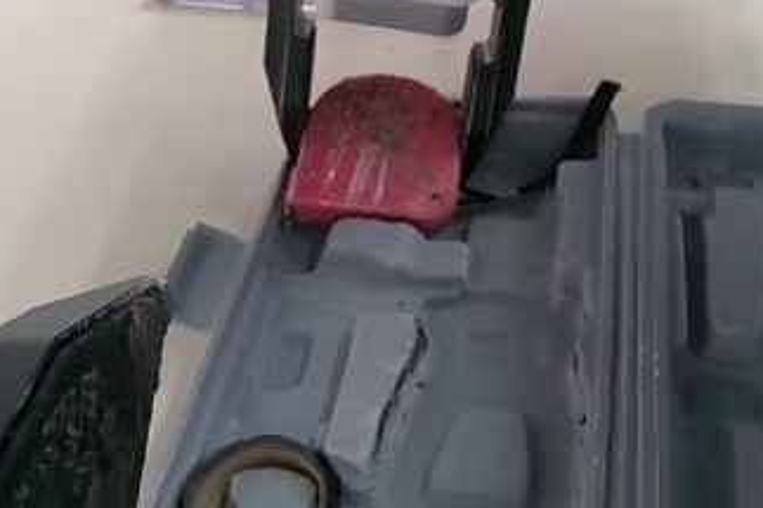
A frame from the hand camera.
**If this photo were mirrored horizontally, would the black tape roll appear to the left or right of the grey block at [386, 360]?**
right

**In a Cartesian frame with y pointing up over the image, would subtracting the y of the grey block at [386, 360] from the y of the black tape roll give a positive or negative number?**
negative

**If the image is read out row by row starting from the top, is the black tape roll reached after the grey block at [386, 360]?**
yes

**Suppose the picture is mirrored left-to-right. Is the grey block at [386, 360] then to the left or right of the black tape roll?**
left

